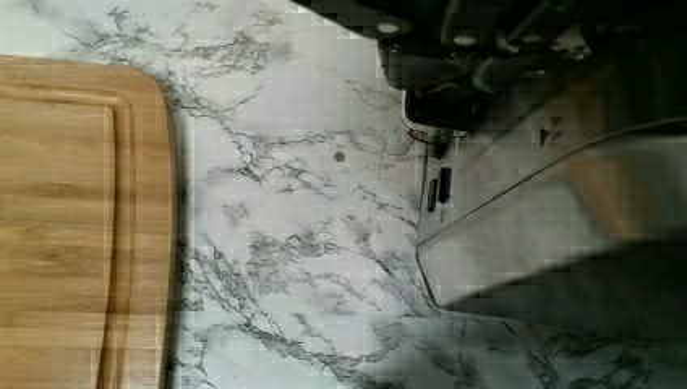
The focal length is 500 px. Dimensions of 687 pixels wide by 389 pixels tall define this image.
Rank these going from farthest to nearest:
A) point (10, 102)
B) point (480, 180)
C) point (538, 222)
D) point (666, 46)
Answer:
point (10, 102)
point (480, 180)
point (538, 222)
point (666, 46)

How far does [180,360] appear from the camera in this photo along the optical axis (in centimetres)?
23.8

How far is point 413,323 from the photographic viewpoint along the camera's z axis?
10.26 inches

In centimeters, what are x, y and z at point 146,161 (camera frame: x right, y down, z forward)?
(-10.0, -1.4, 24.5)

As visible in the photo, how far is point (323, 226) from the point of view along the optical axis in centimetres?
26.9

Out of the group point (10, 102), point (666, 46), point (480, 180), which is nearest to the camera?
point (666, 46)

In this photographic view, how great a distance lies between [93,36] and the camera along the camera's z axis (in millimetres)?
280

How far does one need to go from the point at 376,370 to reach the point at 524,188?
0.142 metres

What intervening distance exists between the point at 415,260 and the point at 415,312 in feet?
0.090

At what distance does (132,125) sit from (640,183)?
0.732 feet

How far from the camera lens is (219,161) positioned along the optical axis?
0.886 ft

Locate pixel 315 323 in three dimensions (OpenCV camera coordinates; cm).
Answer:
(-1.8, 6.8, 25.3)

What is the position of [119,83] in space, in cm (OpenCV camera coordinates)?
(-11.7, -5.3, 25.3)

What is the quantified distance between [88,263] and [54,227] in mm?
23

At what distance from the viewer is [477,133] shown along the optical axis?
7.44 inches

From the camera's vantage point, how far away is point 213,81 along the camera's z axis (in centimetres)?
28.2

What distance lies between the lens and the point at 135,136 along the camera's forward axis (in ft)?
0.811

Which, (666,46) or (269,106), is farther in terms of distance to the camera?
(269,106)

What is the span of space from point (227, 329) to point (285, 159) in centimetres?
9.4

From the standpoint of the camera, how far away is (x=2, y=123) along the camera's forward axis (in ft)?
0.787

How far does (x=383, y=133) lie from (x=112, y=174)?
144 millimetres

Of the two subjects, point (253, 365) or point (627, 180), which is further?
point (253, 365)

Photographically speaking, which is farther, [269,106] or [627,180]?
[269,106]
